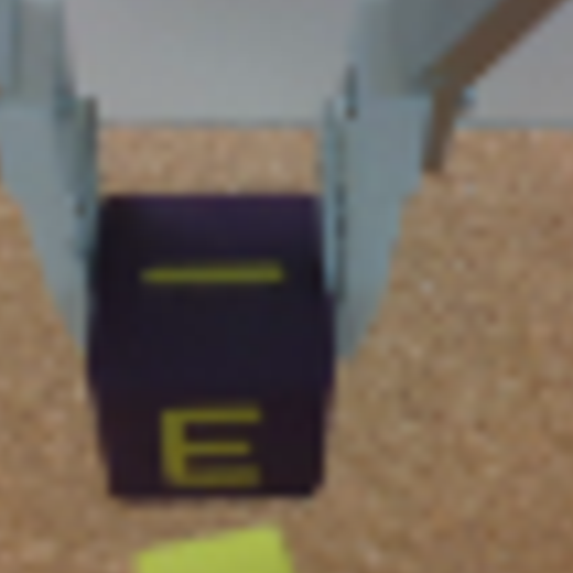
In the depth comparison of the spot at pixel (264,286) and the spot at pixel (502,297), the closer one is the spot at pixel (264,286).
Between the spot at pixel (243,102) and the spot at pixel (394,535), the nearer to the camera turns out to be the spot at pixel (394,535).
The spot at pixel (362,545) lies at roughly 31 centimeters from the camera.
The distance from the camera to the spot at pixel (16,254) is 39 centimeters.
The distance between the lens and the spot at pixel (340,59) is 43 centimeters.
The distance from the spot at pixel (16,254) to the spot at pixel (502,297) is 16 centimeters.
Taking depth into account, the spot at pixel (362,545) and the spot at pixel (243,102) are 20 centimeters apart.
